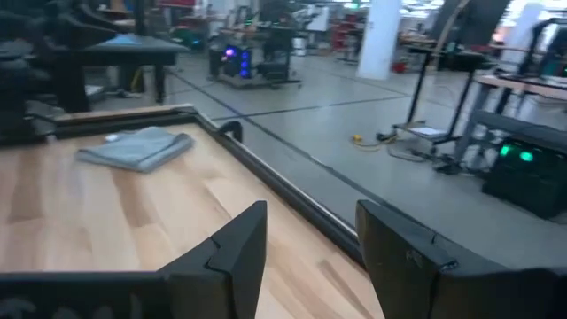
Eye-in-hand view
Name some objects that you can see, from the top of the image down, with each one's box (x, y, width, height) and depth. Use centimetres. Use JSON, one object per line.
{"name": "white pillar", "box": [357, 0, 45, 80], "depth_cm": 506.7}
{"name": "wooden workbench", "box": [218, 27, 39, 9], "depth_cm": 469.5}
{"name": "wooden workbench", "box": [475, 75, 92, 25], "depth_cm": 195.7}
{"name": "wooden workbench", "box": [0, 124, 384, 195], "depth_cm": 40.4}
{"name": "gray cloth", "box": [75, 127, 119, 46], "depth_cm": 56.3}
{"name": "yellow cable", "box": [351, 135, 46, 17], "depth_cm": 313.1}

